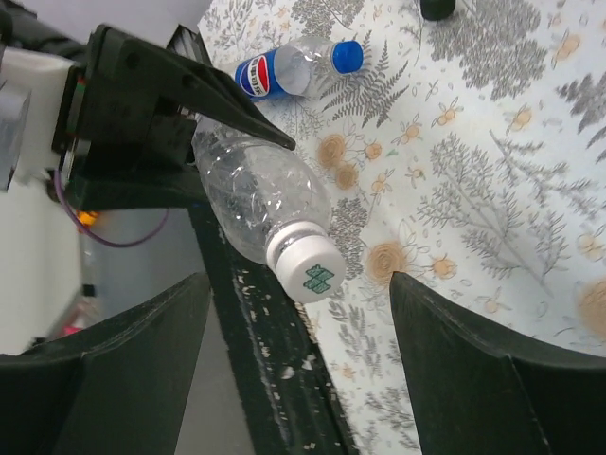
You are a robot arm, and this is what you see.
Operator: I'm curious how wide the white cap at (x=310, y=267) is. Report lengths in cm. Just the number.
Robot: 2.9
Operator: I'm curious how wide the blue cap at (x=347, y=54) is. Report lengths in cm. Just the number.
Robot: 3.2
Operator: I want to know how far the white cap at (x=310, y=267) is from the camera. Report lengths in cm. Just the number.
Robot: 15.9
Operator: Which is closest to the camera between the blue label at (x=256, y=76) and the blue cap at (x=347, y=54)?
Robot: blue cap
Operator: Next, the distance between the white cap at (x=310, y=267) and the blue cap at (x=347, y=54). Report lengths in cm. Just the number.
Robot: 28.8
